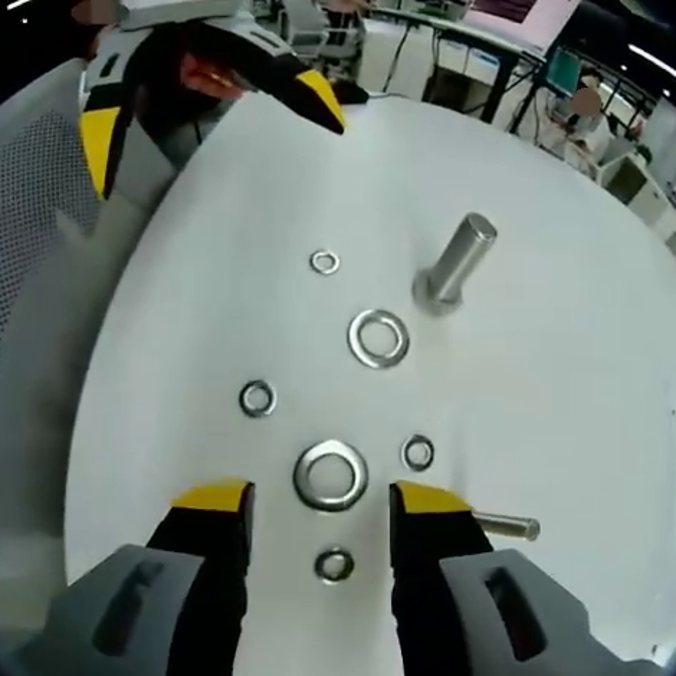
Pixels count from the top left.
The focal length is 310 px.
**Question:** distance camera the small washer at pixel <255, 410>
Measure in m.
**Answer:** 0.148 meters

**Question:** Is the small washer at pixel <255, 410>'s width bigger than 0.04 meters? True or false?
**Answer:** False

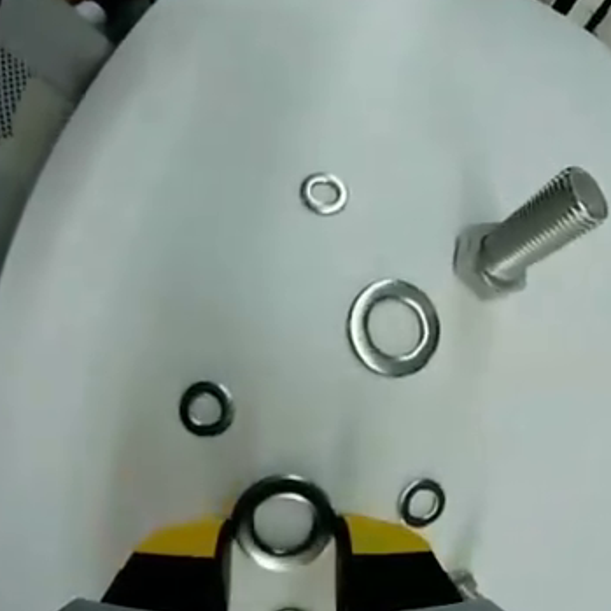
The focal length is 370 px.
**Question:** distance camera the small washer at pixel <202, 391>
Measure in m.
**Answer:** 0.128 meters

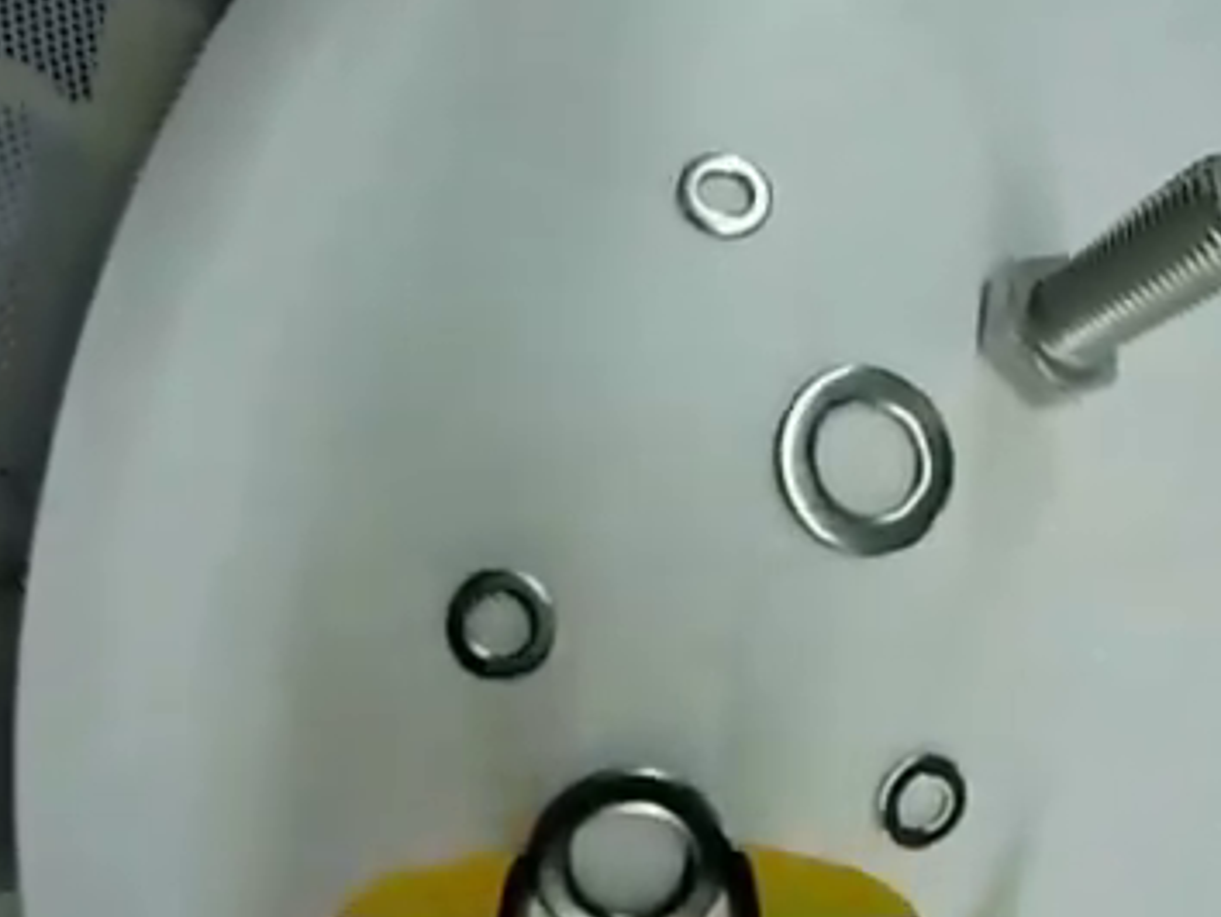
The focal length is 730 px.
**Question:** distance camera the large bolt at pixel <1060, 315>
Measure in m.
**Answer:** 0.111 meters

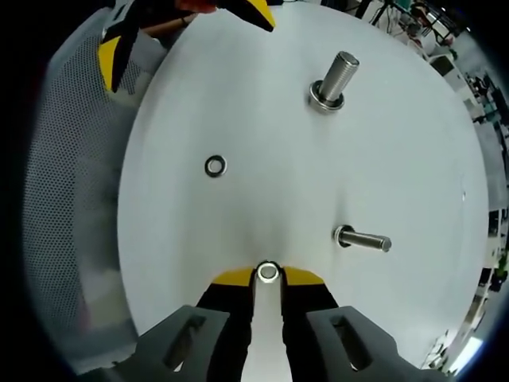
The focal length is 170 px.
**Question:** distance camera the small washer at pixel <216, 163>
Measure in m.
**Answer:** 0.137 meters

